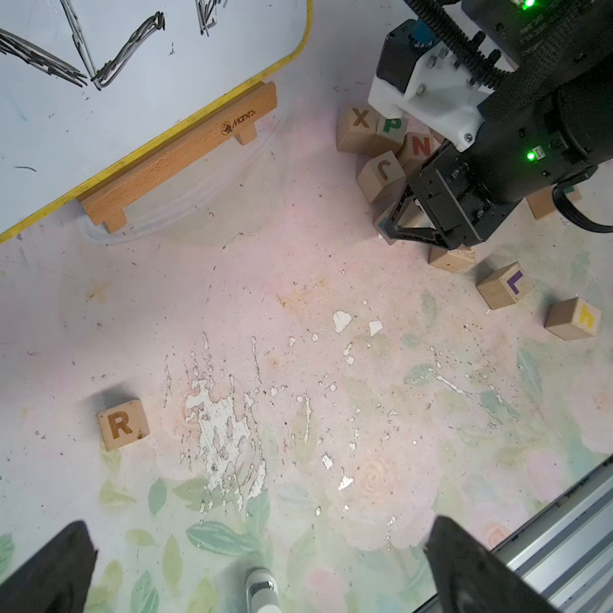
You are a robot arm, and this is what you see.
What forward advance puts the fingertips level with the plain-faced block at pixel (357, 118)? A rough figure will do. Answer: 32 centimeters
how far in front of the tool tip is the wood block at pixel (122, 420), along the approach
A rough figure will do. Answer: 15 centimeters
Measure the sideways offset of the plain-faced block at pixel (357, 118) from the jaws. A rough figure will do. Answer: Right: 10 centimeters
Should the hand be moved left or right to match up with the wood block at pixel (122, 420)? Answer: Left
Vertical offset of the plain-faced block at pixel (357, 118) w.r.t. gripper axis, gripper frame. A rough figure will do. Answer: Up: 11 centimeters
